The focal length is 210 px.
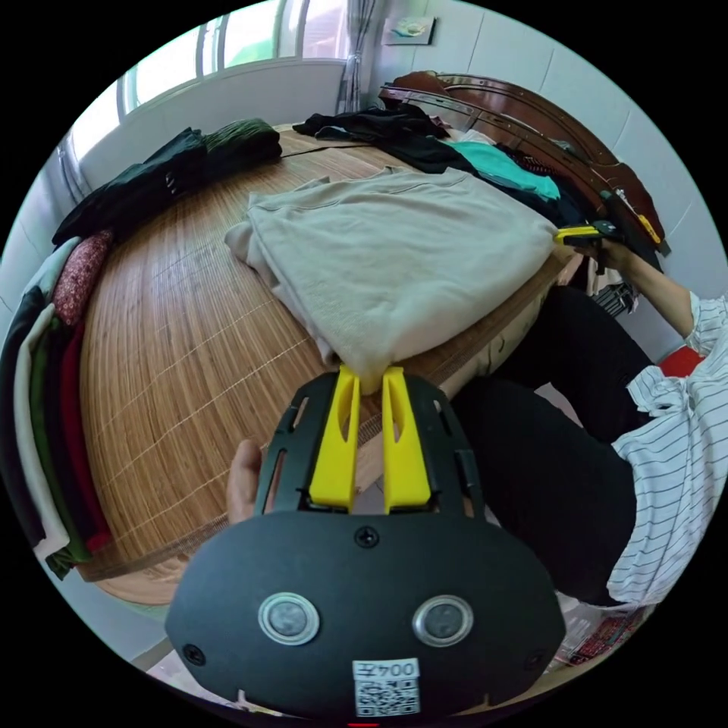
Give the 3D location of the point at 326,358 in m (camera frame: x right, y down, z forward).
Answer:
(-0.087, -0.030, 0.456)

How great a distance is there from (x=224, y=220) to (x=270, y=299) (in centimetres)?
58.5

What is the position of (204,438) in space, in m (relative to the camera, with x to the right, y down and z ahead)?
(-0.372, 0.152, 0.392)

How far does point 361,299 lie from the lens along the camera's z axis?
0.479 m

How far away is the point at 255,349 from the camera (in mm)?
478

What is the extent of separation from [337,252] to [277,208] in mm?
347

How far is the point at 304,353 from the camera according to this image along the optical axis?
0.486 m

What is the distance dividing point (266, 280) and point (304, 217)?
0.854 ft

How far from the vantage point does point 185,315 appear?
490 millimetres

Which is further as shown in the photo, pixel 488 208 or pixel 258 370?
pixel 488 208

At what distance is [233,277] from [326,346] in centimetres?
41.4

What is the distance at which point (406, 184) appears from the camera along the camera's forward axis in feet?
2.514

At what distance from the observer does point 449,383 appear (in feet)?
1.686

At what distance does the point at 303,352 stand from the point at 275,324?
113mm

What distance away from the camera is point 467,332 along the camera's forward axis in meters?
0.549

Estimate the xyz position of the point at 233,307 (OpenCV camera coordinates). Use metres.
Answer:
(-0.370, -0.180, 0.513)

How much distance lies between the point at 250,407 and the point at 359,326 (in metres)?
0.299

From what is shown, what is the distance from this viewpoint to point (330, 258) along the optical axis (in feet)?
1.678

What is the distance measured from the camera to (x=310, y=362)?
1.575 feet
